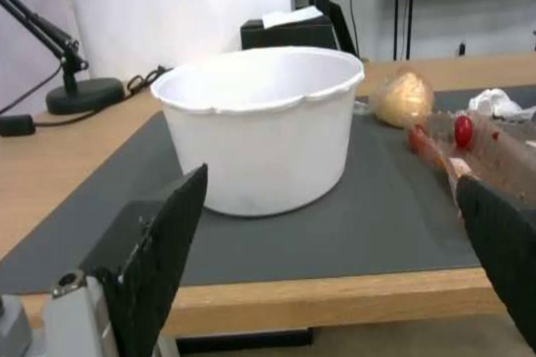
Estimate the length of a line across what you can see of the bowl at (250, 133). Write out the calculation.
Real span ≈ 18.0 cm
Opposite edges: (176, 151), (353, 109)
Apparent span = √((353 - 176)² + (151 - 109)²) = 182 px
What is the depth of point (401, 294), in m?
0.251
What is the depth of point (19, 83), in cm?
84.3
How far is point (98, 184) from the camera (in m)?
0.392
